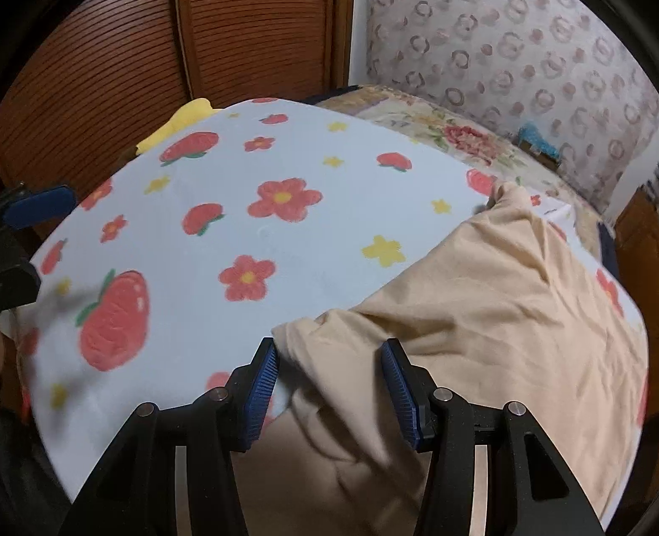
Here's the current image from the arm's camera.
I want to know how far the surface at x=397, y=141 is from the camera. (Unit: cm) Number only.
25.9
The surface at x=519, y=225 to the beige garment at pixel x=480, y=308, how far? (Unit: cm) Number only.
9.5
what depth is the surface at x=471, y=145 at
(Unit: cm) Number only.
83.9
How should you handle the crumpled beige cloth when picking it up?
Pinch a fold and lift gently
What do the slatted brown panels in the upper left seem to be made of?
They seem to be made of wood.
Along the viewing direction, how far away is the beige garment at pixel x=480, y=308? (Unit: cm) Number only.
13.9
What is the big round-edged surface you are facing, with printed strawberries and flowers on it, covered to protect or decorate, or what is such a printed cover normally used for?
Covering and protecting a surface
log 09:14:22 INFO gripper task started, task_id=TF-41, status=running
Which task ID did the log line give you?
TF-41
